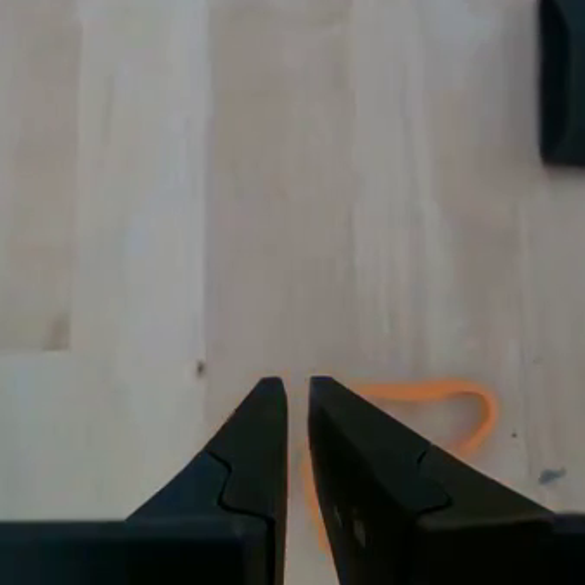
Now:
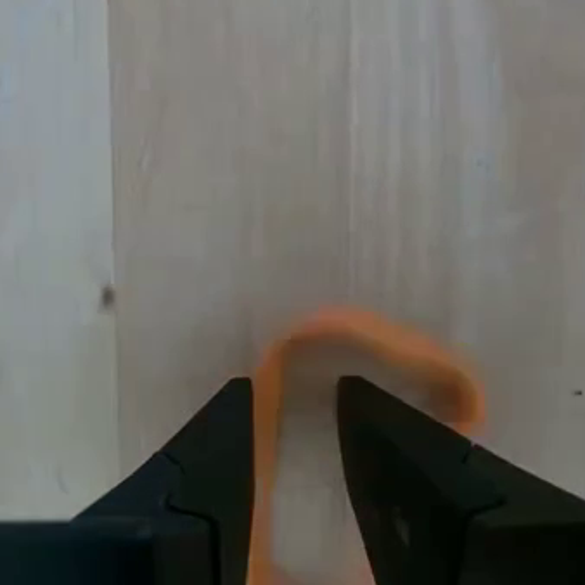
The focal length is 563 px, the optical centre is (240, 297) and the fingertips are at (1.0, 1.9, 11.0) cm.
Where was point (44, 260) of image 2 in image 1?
[159, 344]
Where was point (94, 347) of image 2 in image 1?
[190, 402]
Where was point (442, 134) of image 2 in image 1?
[413, 270]
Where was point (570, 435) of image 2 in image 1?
[511, 461]
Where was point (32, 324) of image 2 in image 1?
[149, 387]
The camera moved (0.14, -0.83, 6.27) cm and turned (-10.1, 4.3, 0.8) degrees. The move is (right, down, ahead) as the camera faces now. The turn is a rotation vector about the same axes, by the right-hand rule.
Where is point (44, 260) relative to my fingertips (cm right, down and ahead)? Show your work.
Same point in image 1: (159, 344)
Lens distortion: small
With the camera's turn undone = (159, 344) rotated by (10.1, -4.3, -0.8) degrees = (115, 246)
Parallax in x = 115 - 44 = 71 px
Pixels from centre = 115 - 240 = -125 px
Depth = (focal length * move right - pixels from centre * move ahead) / parallax = (563 * 0.14 - (-125) * 6.27) / 71 = (78.82 - (-783.75)) / 71 = 862.57 / 71 = 12.1 cm
Right of the camera = (x - centre x) * depth / focal length = (44 - 240) * 12.1 / 563 = -4.2 cm
Down from the camera = (y - centre y) * depth / focal length = (260 - 297) * 12.1 / 563 = -0.8 cm
Offset = (right, down, depth) - fingertips = (-4.2, -0.8, 12.1) - (1.0, 1.9, 11.0) = (-5.2, -2.7, 1.1) cm
Between the fingers? no
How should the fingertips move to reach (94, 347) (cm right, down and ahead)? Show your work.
Same point in image 1: (190, 402)
Lens distortion: small
With the camera's turn undone = (190, 402) rotated by (10.1, -4.3, -0.8) degrees = (149, 303)
Parallax in x = 149 - 94 = 55 px
Pixels from centre = 149 - 240 = -91 px
Depth = (focal length * move right - pixels from centre * move ahead) / parallax = (563 * 0.14 - (-91) * 6.27) / 55 = (78.82 - (-570.57)) / 55 = 649.39 / 55 = 11.8 cm
Right of the camera = (x - centre x) * depth / focal length = (94 - 240) * 11.8 / 563 = -3.1 cm
Down from the camera = (y - centre y) * depth / focal length = (347 - 297) * 11.8 / 563 = 1.0 cm
Offset = (right, down, depth) - fingertips = (-3.1, 1.0, 11.8) - (1.0, 1.9, 11.0) = (-4.1, -0.9, 0.8) cm
Between the fingers? maybe
